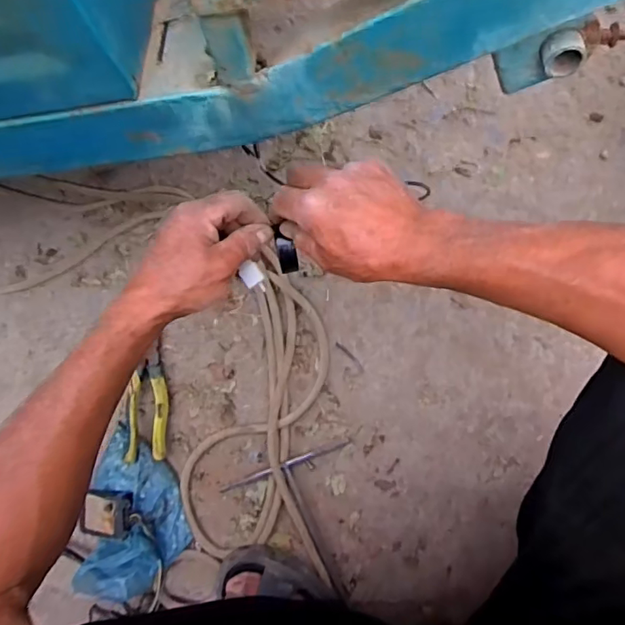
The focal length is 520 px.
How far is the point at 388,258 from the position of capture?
0.372 metres

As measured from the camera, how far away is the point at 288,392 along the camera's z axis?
70.1 cm

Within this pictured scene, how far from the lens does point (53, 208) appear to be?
30.38 inches

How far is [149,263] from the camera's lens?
39.6 centimetres

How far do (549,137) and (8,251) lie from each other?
791mm

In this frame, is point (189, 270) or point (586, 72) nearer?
point (189, 270)

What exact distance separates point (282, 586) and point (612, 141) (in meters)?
0.702

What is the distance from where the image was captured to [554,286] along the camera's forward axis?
0.983 ft

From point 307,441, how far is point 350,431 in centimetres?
5.9

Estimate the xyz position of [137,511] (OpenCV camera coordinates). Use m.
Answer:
(-0.231, 0.263, 0.692)

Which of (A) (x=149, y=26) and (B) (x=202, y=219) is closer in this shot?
(A) (x=149, y=26)

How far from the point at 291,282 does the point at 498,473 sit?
36.4 centimetres

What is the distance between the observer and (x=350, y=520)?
0.683 metres

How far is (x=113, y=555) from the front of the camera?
671mm

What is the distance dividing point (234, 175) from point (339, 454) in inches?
16.30

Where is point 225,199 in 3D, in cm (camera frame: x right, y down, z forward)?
(-7.0, -9.1, 42.4)

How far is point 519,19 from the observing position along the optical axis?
258 mm

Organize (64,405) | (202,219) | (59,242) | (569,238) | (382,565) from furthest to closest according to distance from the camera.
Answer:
(59,242)
(382,565)
(202,219)
(64,405)
(569,238)

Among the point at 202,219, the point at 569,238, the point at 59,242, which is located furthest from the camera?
the point at 59,242

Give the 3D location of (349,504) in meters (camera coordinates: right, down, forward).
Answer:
(0.048, 0.252, 0.686)

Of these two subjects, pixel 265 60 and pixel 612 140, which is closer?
pixel 265 60

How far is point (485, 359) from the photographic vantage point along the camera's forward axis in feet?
2.236

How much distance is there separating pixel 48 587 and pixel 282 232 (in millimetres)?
658
